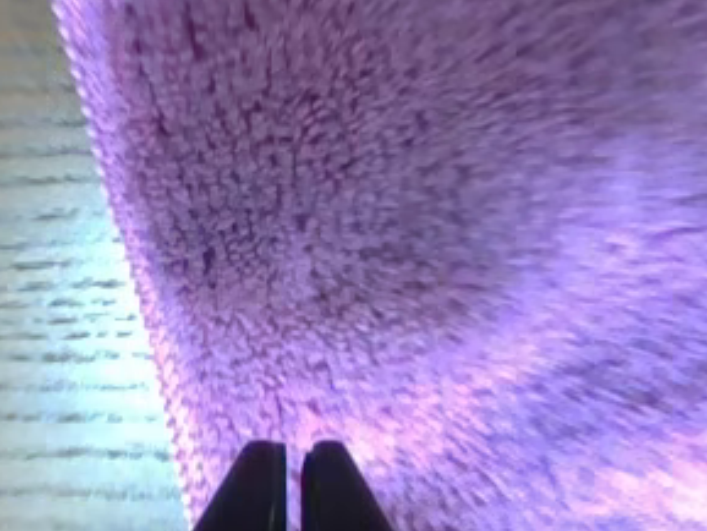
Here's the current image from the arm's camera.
[INFO] depth order point 81,500 vs point 502,37 - farther: Point 81,500.
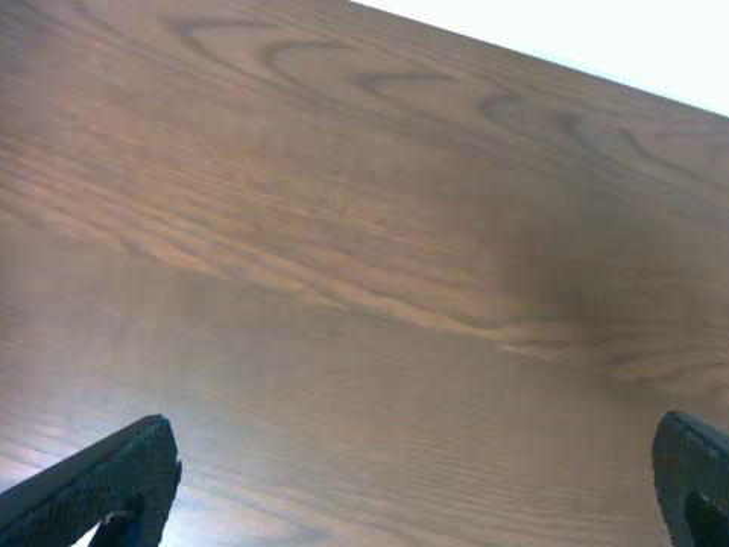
[INFO] depth order point 287,325 vs point 638,148 - farther: Point 638,148.
